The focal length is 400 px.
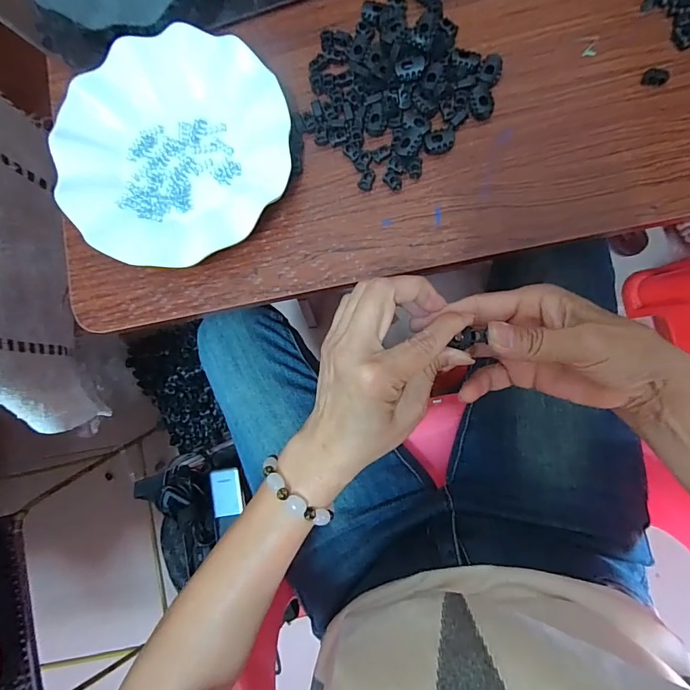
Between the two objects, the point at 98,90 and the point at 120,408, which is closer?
the point at 98,90

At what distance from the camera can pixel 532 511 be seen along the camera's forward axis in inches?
15.22

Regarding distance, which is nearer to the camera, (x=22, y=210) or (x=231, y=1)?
(x=231, y=1)

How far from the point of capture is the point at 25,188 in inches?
17.53

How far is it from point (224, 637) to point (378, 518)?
0.18 meters

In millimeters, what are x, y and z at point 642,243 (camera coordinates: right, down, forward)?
(554, -189, 752)

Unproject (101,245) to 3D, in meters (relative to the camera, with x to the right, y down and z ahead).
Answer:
(-0.183, -0.074, 0.303)

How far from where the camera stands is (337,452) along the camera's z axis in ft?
0.84

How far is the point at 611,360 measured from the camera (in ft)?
0.75

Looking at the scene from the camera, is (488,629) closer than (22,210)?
Yes

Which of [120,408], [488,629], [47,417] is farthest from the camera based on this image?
[120,408]

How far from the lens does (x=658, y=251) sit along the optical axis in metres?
0.76

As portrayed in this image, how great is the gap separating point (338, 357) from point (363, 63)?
23.8 centimetres

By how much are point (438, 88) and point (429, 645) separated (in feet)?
1.23

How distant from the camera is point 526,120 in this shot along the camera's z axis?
302mm

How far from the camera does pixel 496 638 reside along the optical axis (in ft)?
0.74

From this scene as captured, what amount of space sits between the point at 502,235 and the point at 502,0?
18.2 centimetres

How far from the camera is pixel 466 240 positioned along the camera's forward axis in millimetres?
300

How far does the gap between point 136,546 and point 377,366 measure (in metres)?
0.90

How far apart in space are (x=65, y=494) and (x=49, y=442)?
9.67 inches

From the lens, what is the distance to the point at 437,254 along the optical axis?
30.3 cm

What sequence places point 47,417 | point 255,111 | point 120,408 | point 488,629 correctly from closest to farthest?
point 488,629, point 255,111, point 47,417, point 120,408

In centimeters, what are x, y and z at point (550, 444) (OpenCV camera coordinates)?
(20.1, 9.7, 39.4)
